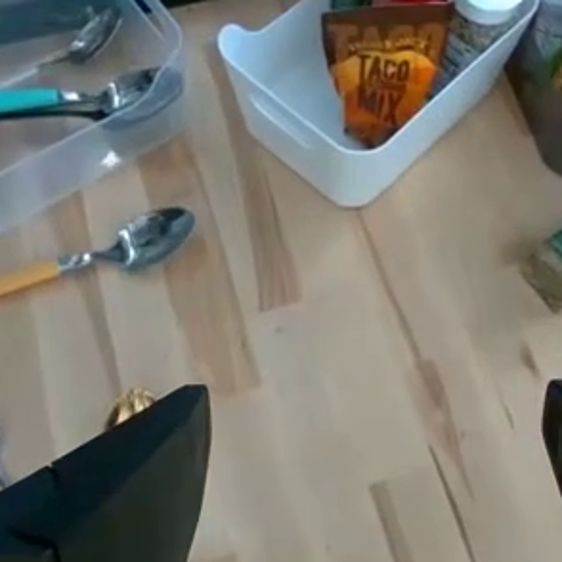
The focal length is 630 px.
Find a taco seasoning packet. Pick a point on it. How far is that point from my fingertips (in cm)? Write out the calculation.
Where the fingertips would meet: at (393, 417), depth: about 10.9 cm
Taco seasoning packet: at (385, 39), depth: about 37.3 cm
Forward = object depth - fingertip depth = 37.3 - 10.9 = 26.4 cm
Right of the fingertips: about 2.1 cm
Down from the fingertips: about -18.2 cm
Distance = sqrt(forward^2 + right^2 + down^2) = sqrt(26.4^2 + 2.1^2 + (-18.2)^2) = 32.1 cm
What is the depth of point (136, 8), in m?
0.469
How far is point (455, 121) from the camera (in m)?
0.466
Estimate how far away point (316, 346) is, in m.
0.410
